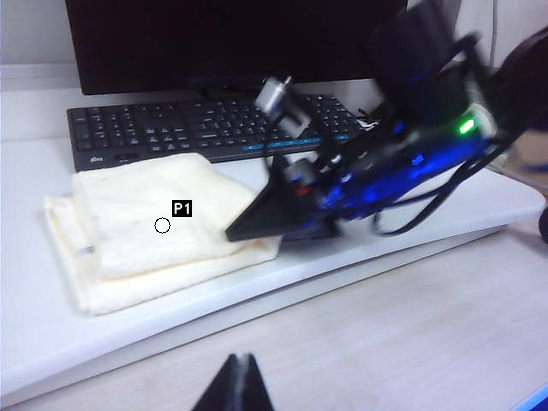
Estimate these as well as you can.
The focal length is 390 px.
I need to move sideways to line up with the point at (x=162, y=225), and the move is 91mm to the left.
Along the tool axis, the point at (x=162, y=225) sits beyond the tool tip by 209mm.
